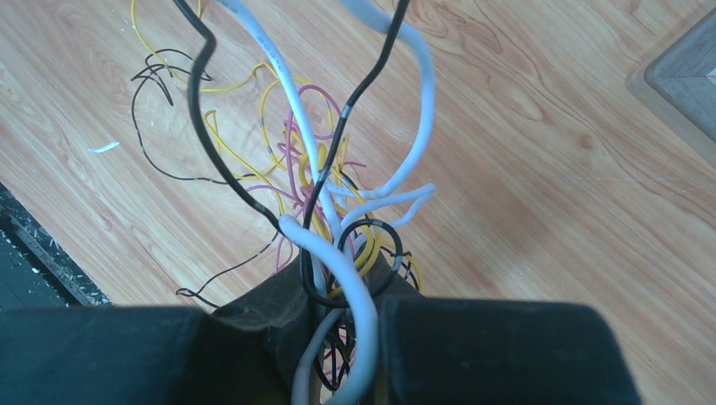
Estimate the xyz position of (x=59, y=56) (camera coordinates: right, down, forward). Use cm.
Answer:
(-26.4, -12.9, 32.1)

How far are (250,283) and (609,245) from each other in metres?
0.266

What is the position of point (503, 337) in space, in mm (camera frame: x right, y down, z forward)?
(13, 12, 31)

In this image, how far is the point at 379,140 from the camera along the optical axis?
0.263 m

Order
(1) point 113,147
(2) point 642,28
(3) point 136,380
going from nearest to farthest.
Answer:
(3) point 136,380
(2) point 642,28
(1) point 113,147

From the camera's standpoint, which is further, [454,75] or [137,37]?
[137,37]

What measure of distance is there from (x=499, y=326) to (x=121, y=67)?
1.213 ft

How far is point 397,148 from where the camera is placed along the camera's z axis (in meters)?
0.261

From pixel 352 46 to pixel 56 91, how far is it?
0.278 metres

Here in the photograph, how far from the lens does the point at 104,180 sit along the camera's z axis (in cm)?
32.5

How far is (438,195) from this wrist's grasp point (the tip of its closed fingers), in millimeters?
129

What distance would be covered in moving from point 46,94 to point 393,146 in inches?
12.75

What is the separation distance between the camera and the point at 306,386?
0.258ft

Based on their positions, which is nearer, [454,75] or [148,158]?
[454,75]

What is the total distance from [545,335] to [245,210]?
284mm

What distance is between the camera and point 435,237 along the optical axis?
0.262 m

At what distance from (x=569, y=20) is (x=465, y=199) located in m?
0.130

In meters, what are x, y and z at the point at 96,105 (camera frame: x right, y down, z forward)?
(-0.228, -0.084, 0.318)

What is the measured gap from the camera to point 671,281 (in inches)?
9.03

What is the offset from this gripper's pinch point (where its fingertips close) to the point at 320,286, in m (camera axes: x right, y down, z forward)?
(-0.004, 0.007, -0.043)

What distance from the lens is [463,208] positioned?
0.255 m

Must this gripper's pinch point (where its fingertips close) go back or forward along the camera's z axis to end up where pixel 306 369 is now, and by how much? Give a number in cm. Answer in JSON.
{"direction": "back", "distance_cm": 6.8}

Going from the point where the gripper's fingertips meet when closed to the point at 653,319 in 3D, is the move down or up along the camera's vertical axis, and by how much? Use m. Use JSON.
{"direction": "down", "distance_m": 0.060}

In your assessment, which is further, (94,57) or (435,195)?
(94,57)

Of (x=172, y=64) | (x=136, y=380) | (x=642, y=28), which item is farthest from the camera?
(x=172, y=64)

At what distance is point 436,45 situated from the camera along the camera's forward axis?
0.247 metres

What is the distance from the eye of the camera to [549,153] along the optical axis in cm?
23.8
